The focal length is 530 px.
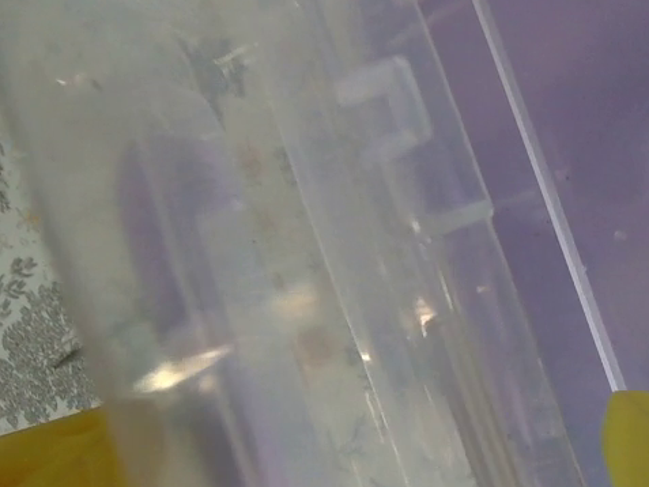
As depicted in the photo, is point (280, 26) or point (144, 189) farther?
point (144, 189)

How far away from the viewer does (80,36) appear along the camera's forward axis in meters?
0.37

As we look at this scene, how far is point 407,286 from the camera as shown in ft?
0.93

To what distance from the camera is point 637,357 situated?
0.788ft

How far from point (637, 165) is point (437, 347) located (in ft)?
0.44

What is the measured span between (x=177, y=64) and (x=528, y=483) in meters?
0.32

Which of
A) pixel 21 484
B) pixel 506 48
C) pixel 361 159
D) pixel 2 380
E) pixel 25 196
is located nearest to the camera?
pixel 21 484

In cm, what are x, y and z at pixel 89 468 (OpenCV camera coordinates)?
(-3.3, 3.1, 7.7)

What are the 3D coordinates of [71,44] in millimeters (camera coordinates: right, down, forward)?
(-176, -139, 380)

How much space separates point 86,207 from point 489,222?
0.28 m

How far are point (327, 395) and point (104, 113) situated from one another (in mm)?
239

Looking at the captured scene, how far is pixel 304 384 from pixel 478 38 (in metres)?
0.22

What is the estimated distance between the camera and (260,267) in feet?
1.07

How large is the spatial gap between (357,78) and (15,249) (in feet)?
1.04

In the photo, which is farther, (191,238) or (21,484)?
(191,238)

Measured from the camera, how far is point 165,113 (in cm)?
34.5

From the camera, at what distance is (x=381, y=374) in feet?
0.98

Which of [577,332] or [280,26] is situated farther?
[280,26]

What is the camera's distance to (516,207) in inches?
10.11

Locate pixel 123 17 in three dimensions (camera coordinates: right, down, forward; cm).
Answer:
(-13.1, -14.9, 35.3)

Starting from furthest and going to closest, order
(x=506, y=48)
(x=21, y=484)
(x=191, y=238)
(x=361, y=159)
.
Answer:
1. (x=191, y=238)
2. (x=361, y=159)
3. (x=506, y=48)
4. (x=21, y=484)

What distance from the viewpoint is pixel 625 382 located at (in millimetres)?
244

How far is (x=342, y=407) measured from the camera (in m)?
0.31
